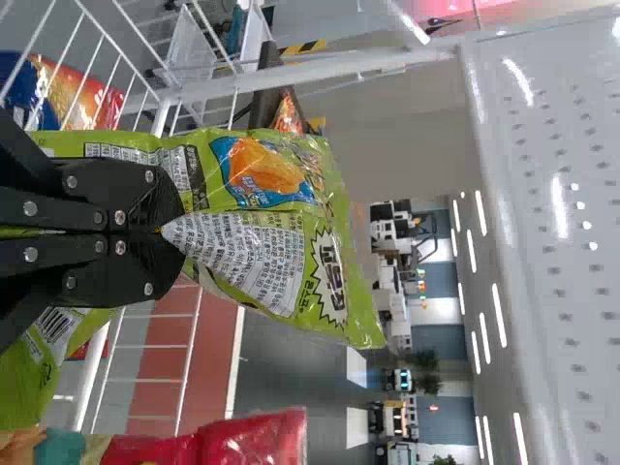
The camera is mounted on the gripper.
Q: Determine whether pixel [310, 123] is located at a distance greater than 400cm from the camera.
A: no
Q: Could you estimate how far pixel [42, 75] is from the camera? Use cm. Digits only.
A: 35.1
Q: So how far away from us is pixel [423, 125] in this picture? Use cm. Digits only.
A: 184.6
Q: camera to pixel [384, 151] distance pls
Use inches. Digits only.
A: 80.1
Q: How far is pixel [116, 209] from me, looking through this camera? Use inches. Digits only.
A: 5.1
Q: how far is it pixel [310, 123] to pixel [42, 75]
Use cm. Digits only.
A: 169.1
